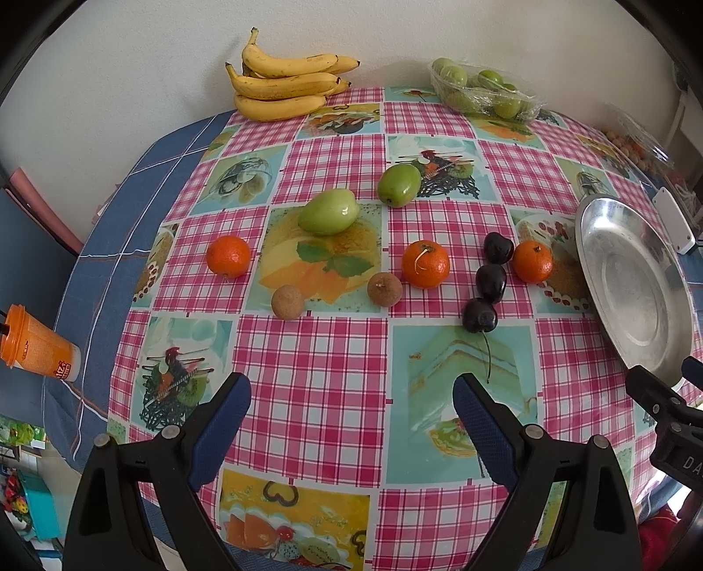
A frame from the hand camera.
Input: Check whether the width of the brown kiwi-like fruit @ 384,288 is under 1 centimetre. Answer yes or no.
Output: No.
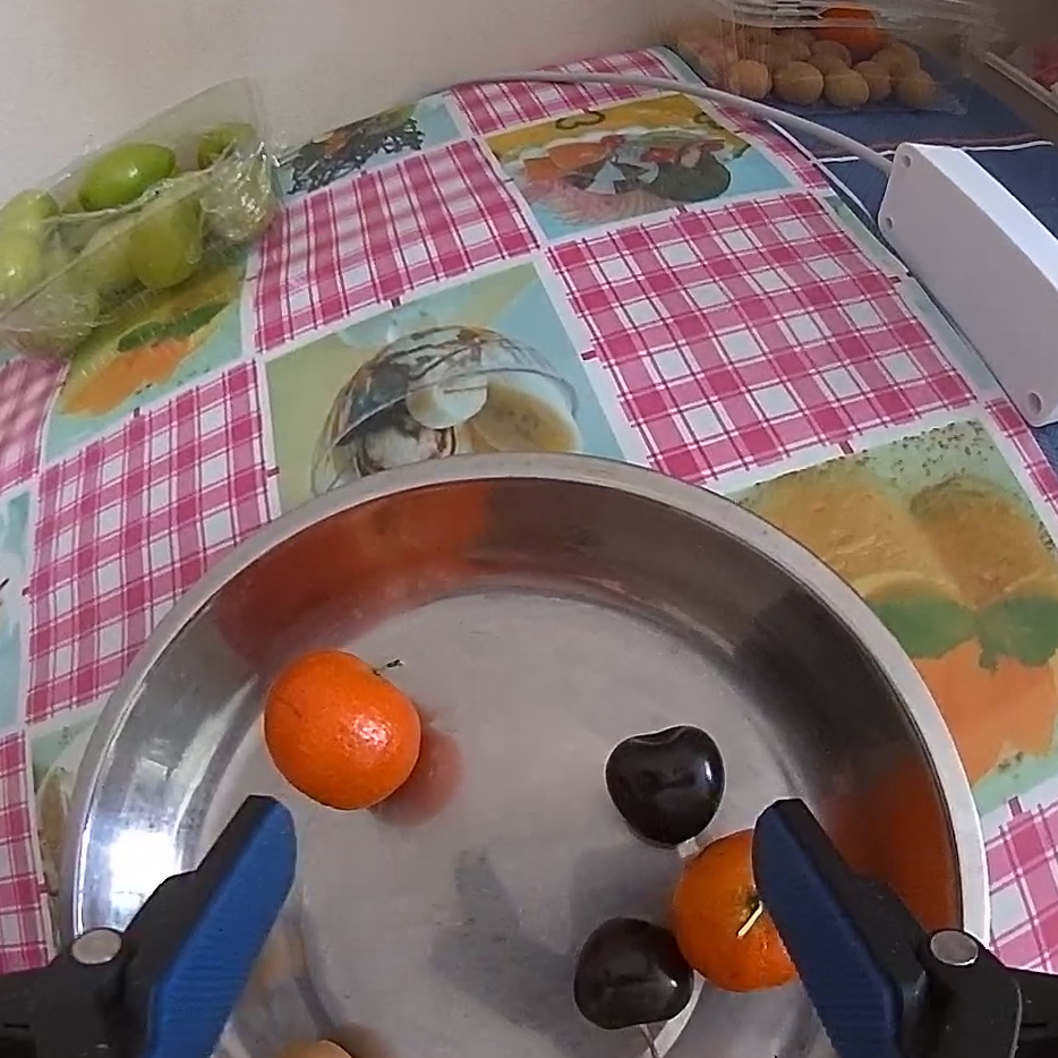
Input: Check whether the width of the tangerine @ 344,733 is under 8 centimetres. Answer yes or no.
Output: Yes.
